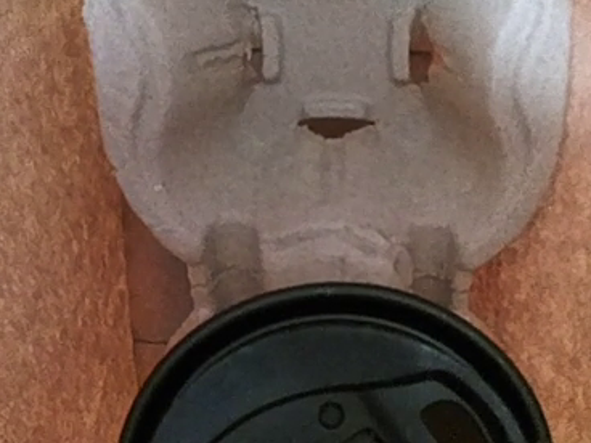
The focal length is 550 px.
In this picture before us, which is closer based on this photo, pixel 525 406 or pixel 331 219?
pixel 525 406

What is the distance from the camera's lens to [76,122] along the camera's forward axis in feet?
0.44

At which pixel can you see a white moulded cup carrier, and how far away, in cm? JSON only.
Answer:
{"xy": [328, 71], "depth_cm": 13.9}

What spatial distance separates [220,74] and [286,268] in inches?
2.00

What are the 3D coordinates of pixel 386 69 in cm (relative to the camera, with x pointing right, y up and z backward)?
(2.3, 3.9, -13.8)

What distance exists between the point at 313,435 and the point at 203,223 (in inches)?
2.94

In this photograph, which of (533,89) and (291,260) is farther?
(291,260)

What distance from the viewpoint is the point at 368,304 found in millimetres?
86

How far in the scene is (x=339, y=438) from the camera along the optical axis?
7.9 cm

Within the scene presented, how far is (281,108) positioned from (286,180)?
19mm

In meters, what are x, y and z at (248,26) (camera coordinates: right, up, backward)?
(-0.012, 0.048, -0.130)

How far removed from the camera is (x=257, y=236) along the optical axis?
0.460 ft

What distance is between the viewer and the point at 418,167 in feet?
0.46

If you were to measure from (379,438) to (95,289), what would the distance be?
3.77 inches

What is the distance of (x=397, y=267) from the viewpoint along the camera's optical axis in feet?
0.45

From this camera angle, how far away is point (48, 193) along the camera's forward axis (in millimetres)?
122

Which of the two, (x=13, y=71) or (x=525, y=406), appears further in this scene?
(x=13, y=71)

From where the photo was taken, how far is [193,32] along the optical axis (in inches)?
4.78
